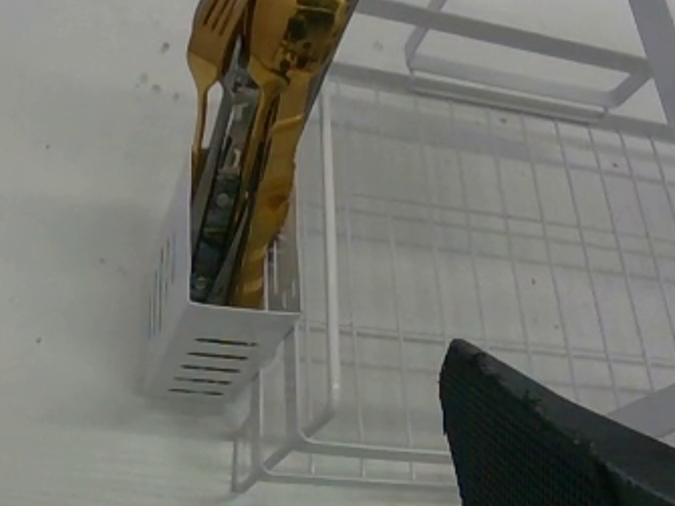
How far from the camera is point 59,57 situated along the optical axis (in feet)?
1.602

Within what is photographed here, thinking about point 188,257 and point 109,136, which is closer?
point 188,257

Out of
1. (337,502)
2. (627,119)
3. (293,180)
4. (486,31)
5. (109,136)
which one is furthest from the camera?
(627,119)

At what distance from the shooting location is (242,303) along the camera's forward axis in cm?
36.6

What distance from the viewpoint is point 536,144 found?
60.6 centimetres

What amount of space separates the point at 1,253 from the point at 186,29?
215 millimetres

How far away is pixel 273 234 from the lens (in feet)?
1.175

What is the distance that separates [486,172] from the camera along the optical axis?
1.882ft

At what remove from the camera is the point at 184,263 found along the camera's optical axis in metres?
0.337

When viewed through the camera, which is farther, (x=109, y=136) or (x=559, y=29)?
(x=559, y=29)

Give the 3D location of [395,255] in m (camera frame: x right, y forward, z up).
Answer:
(0.036, 0.510, -0.001)

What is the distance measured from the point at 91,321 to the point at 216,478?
0.352ft

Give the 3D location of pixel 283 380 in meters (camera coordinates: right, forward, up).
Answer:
(-0.031, 0.438, -0.071)

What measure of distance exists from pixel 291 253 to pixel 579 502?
0.272 m

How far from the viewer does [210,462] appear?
1.318 feet

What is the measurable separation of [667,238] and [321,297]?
28.5cm

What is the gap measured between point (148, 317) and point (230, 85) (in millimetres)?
157

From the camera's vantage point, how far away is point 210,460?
15.84 inches

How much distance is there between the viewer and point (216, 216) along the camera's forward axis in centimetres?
35.8

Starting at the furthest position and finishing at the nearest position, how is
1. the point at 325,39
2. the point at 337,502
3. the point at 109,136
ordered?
the point at 109,136 → the point at 337,502 → the point at 325,39

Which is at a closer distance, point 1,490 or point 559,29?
point 1,490

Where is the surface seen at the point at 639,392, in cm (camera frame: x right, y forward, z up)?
(19.1, 52.8, -8.9)

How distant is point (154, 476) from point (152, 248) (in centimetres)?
13.1
